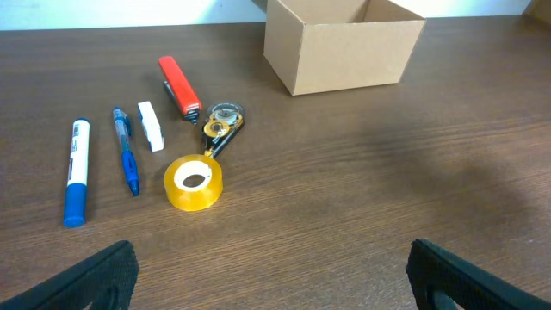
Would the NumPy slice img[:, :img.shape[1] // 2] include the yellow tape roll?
yes
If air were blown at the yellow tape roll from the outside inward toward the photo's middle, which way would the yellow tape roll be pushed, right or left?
right
